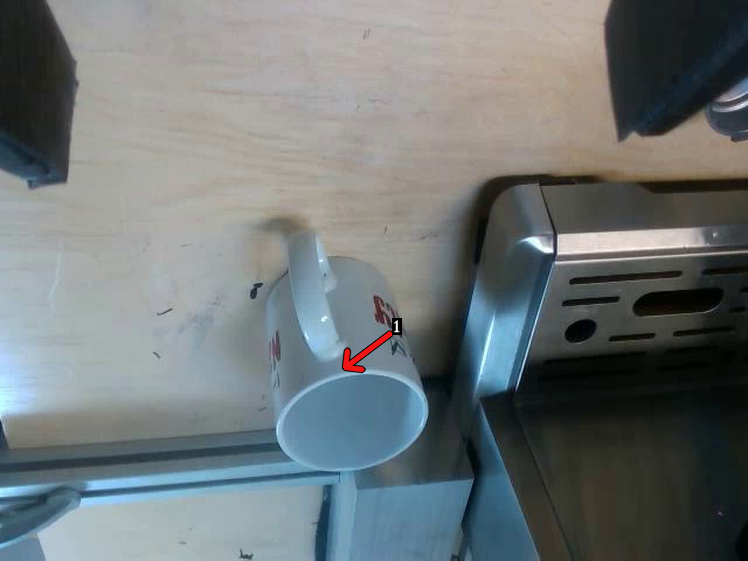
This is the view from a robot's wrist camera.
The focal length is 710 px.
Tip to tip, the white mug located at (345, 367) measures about 12 cm.
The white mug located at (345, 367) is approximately 7 cm in width.
